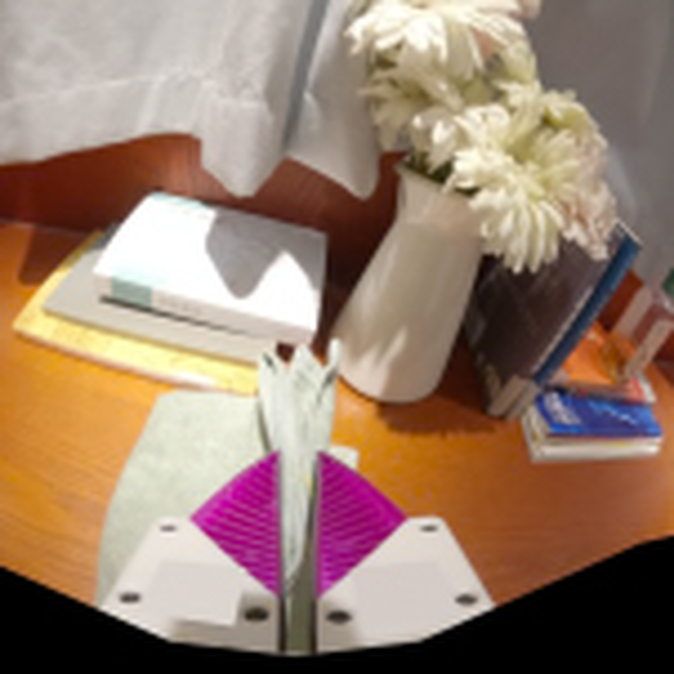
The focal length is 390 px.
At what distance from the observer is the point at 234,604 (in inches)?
2.69

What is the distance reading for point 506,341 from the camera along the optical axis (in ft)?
1.330

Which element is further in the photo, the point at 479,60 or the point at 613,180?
the point at 613,180

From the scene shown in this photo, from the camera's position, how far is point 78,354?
0.322 metres

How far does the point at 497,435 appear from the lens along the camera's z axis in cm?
39.3

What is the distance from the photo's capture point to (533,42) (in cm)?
28.0

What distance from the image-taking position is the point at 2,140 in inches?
8.45

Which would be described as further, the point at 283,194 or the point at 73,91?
the point at 283,194

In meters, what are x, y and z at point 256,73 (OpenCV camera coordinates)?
(-0.048, -0.168, 0.205)

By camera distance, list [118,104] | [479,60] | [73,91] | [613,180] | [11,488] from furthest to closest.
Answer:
[613,180] → [118,104] → [73,91] → [11,488] → [479,60]

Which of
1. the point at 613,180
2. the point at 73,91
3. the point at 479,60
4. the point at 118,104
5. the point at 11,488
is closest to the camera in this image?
the point at 479,60

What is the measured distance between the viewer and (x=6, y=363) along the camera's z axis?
290mm

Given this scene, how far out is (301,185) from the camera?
1.384 feet

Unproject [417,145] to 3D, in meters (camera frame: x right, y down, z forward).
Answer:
(0.053, -0.118, 0.221)

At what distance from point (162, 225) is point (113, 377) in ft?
0.566

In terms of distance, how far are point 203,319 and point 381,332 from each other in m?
0.168

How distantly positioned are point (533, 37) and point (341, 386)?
431mm

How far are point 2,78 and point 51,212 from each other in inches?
11.75

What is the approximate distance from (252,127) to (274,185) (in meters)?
0.196

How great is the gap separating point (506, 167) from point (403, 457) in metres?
0.264

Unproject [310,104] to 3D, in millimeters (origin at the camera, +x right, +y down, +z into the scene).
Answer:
(-16, -173, 255)

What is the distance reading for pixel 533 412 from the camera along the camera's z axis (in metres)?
0.401
